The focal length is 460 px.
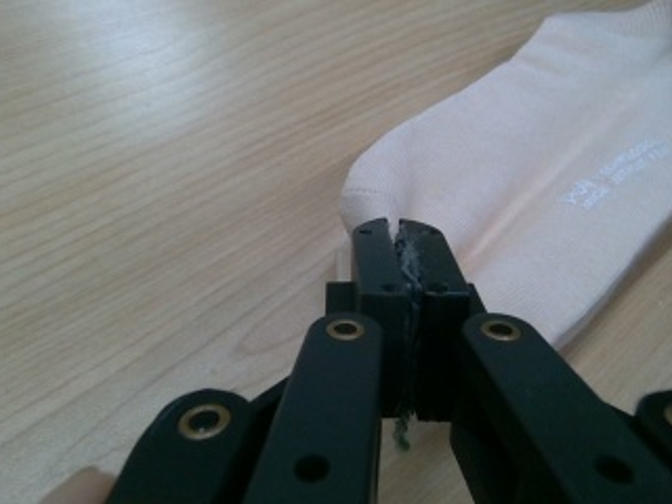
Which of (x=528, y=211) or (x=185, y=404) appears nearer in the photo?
(x=185, y=404)

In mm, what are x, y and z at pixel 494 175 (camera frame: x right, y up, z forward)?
(52, 25, 147)

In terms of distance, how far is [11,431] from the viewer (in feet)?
0.364

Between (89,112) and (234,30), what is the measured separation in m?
0.071

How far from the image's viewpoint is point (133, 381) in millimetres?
119

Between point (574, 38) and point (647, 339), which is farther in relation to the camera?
point (574, 38)

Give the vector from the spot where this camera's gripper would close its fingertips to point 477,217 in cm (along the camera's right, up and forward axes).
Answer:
(3.0, 1.8, 2.3)

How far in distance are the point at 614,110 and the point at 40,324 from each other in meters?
0.201

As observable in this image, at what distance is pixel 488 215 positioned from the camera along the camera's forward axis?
138mm

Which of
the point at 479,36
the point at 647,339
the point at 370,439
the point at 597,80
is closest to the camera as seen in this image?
the point at 370,439

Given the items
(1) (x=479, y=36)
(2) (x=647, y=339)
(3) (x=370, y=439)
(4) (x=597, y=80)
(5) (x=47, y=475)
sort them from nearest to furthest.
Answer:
(3) (x=370, y=439) → (5) (x=47, y=475) → (2) (x=647, y=339) → (4) (x=597, y=80) → (1) (x=479, y=36)

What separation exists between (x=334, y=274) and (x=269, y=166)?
0.047 meters

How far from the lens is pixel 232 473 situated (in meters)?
0.054

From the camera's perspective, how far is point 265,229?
0.481 ft

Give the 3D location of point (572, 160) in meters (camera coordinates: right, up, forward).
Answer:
(0.081, 0.031, 0.154)

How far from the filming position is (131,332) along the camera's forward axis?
0.413 feet

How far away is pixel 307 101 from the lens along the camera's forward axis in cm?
17.8

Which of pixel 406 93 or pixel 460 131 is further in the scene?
pixel 406 93

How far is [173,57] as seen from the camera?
18.4cm

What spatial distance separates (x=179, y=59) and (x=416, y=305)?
153 mm

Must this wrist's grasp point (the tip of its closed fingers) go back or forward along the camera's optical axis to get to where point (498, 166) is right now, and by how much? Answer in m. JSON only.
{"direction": "forward", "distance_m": 0.035}

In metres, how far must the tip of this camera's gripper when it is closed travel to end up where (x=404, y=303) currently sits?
0.032

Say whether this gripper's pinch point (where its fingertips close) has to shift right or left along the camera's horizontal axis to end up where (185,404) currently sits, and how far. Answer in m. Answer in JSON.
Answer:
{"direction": "left", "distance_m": 0.033}

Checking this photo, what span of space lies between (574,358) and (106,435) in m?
0.127

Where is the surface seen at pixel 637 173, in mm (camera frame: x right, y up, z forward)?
(101, 26, 148)

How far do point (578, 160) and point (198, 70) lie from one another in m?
0.146

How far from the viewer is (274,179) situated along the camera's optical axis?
0.157m
